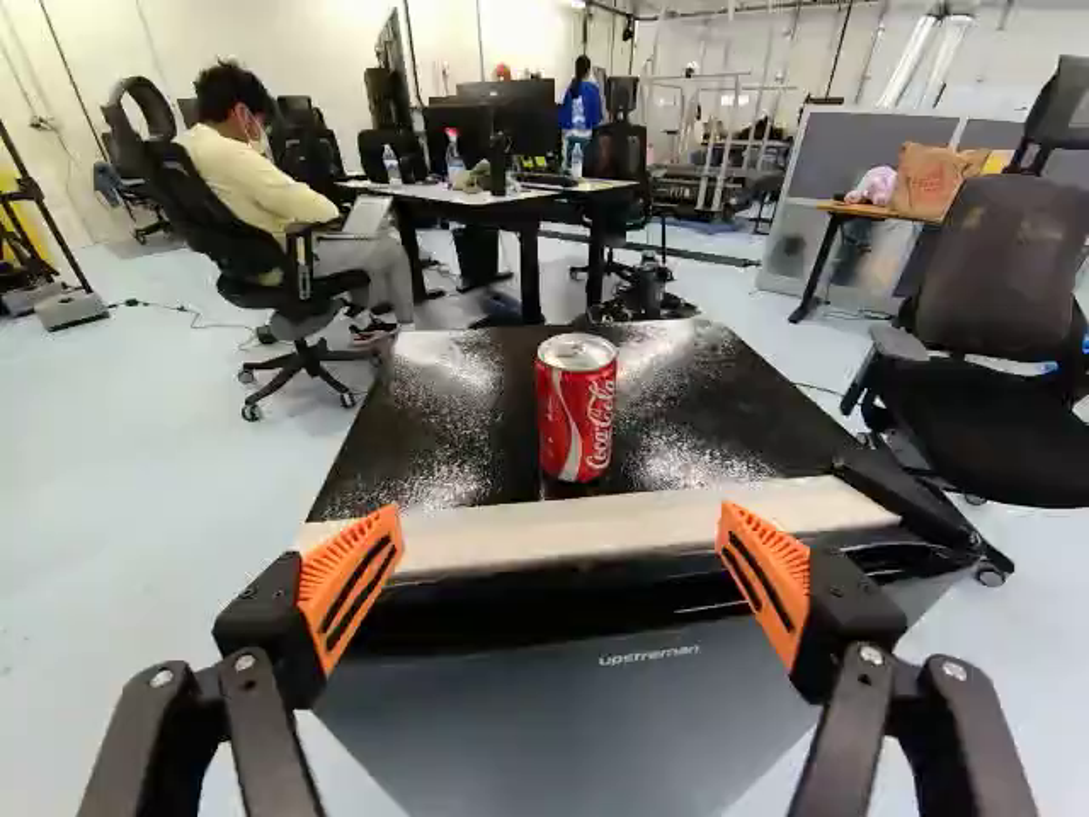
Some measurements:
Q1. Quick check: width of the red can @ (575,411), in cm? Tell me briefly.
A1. The red can @ (575,411) is approximately 5.4 cm in width.

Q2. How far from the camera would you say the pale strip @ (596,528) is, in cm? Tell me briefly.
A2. The camera is separated from the pale strip @ (596,528) by 27.5 cm.

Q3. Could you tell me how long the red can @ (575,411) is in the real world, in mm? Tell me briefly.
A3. The actual length of the red can @ (575,411) is close to 111 mm.

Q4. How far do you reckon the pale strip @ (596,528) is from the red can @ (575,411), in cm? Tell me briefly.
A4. The distance from the pale strip @ (596,528) to the red can @ (575,411) is 8.1 cm.

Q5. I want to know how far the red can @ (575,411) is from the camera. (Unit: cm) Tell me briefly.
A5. The distance between the lens and the red can @ (575,411) is 27.5 cm.

